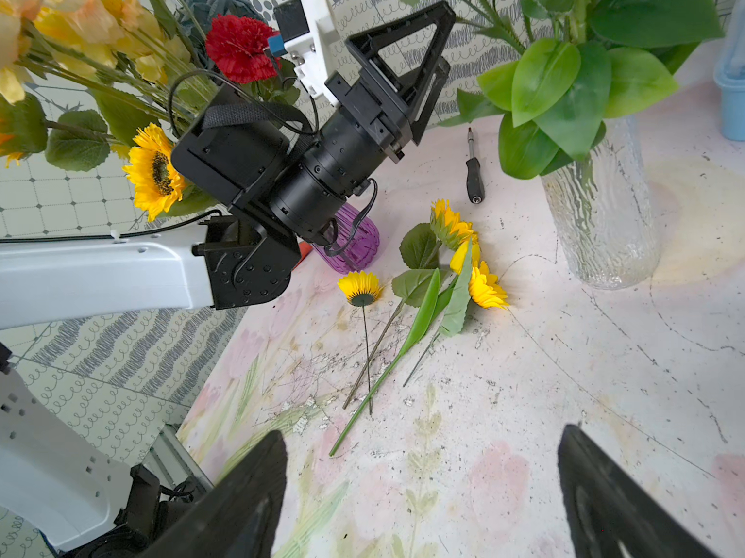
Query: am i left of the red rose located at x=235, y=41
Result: no
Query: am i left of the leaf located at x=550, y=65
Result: yes
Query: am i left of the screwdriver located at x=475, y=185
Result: yes
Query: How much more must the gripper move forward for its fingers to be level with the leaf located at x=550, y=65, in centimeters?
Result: 13.8 cm
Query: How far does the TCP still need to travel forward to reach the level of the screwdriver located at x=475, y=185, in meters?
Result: 0.427 m
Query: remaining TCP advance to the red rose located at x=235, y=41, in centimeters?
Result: 30.4 cm
